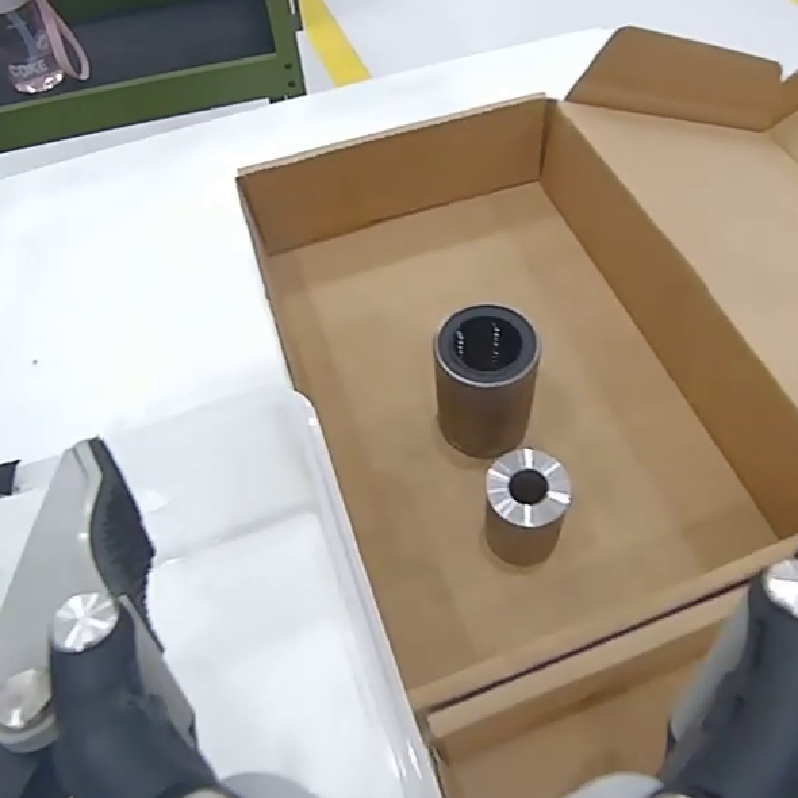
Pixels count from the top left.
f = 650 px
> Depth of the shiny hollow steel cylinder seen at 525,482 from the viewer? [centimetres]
29.5
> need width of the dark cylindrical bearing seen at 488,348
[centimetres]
4.6
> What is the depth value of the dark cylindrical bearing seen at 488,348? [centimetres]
33.3
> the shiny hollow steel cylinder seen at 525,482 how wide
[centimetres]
3.6
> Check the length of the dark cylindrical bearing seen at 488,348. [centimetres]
8.0
